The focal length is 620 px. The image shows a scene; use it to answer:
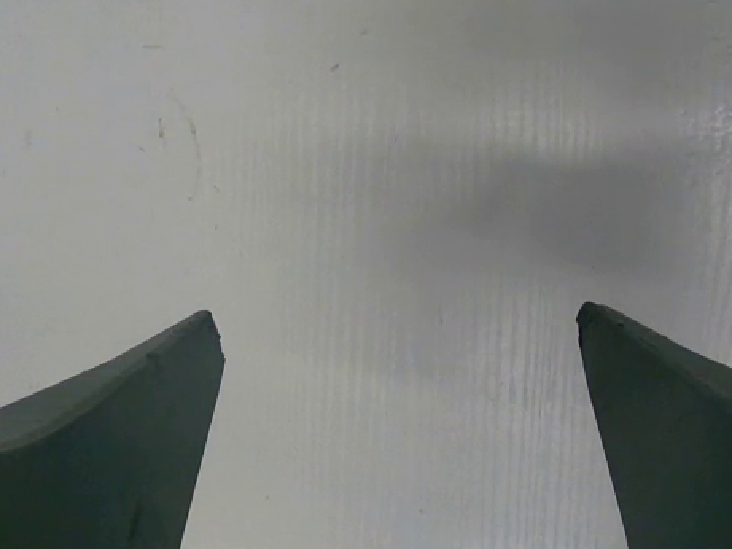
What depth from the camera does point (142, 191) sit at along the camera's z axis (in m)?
0.277

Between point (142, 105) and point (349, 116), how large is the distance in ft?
0.325

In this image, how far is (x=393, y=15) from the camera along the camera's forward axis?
21.5cm

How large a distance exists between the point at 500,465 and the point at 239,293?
12.9 centimetres

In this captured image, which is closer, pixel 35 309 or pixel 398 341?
pixel 398 341

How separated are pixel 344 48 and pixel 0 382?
266 mm

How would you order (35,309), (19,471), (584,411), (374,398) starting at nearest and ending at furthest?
(19,471)
(584,411)
(374,398)
(35,309)

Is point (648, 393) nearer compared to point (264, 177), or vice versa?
point (648, 393)

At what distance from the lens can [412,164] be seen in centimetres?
22.4

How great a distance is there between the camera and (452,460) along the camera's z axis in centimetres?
24.5

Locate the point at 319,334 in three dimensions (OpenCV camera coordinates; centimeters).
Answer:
(-1.9, 2.5, 25.7)

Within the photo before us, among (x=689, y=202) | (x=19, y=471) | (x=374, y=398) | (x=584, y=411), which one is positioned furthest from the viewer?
(x=374, y=398)

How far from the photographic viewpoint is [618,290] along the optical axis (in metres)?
0.204

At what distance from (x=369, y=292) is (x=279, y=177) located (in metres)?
0.059

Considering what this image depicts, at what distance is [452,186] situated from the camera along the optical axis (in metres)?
0.220

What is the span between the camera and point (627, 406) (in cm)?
11.5

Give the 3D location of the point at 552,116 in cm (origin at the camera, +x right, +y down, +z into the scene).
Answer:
(6.3, -5.3, 20.0)

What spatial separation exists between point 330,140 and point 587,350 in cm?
13.5

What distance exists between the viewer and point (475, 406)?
0.236m

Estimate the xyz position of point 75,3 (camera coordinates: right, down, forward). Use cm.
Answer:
(-13.0, -12.1, 27.4)

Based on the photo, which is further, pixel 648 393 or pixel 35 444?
pixel 648 393

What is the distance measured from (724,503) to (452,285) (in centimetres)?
15.1

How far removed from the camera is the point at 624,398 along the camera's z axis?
0.117 m
